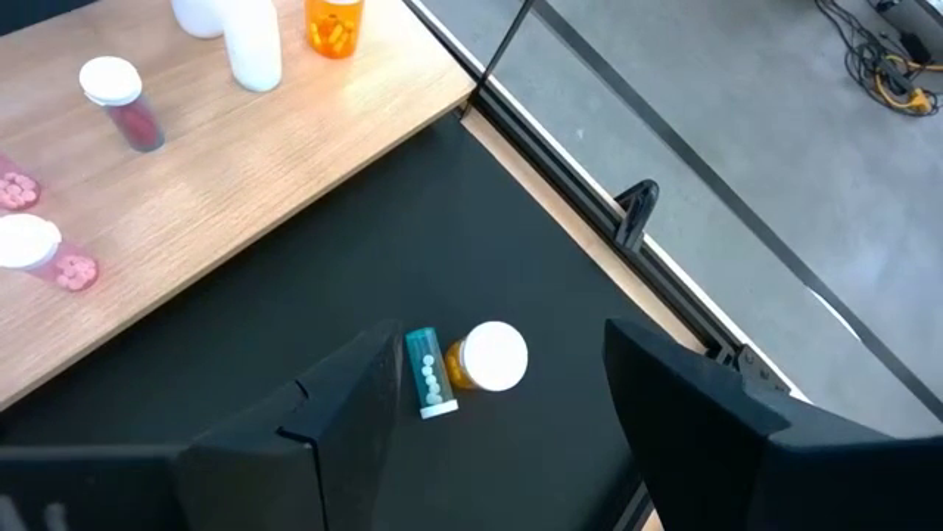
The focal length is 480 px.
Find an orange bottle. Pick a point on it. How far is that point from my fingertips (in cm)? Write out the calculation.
Where the fingertips would meet: pixel (514, 344), depth ≈ 10.9 cm
Orange bottle: pixel (339, 31), depth ≈ 34.1 cm
Forward = object depth - fingertip depth = 34.1 - 10.9 = 23.2 cm
Right of the fingertips ≈ -10.3 cm
Down from the fingertips ≈ -18.4 cm
Total distance = sqrt(forward^2 + right^2 + down^2) = sqrt(23.2^2 + (-10.3)^2 + (-18.4)^2) = 31.4 cm
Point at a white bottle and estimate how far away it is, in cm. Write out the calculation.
Position in the image: (240, 30)
Opposite edges: (225, 48), (279, 42)
Apparent size = sqrt((279 - 225)^2 + (48 - 42)^2) = 54 px
Real size ≈ 3.6 cm
Distance from the camera = focal length * real size / apparent size = 480 * 3.6 / 54 = 32.0 cm
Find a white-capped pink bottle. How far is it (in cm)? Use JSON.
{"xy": [37, 255], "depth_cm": 22.1}
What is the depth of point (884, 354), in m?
1.692
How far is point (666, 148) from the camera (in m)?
1.686
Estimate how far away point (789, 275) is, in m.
1.675
